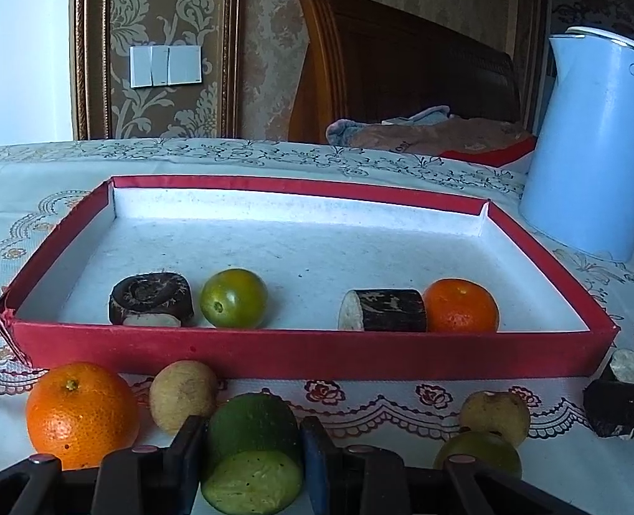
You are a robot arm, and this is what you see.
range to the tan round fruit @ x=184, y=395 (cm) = 15.9
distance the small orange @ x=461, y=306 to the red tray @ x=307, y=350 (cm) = 8.6
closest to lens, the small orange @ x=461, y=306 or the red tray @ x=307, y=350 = red tray
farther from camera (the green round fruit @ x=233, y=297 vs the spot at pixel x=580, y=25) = spot at pixel x=580, y=25
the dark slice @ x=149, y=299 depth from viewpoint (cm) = 21.1
